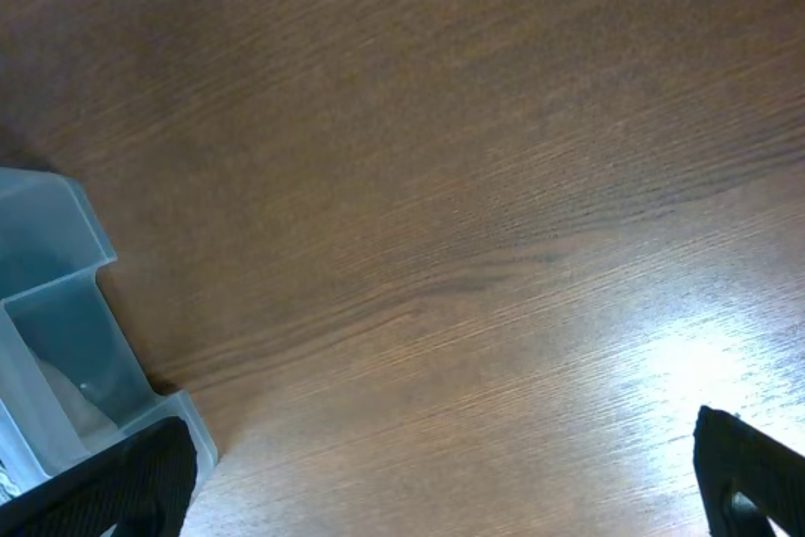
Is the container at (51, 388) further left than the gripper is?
Yes.
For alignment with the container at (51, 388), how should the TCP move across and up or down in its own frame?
18.8 cm left / 8.5 cm down.
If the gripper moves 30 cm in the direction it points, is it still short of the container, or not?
No.
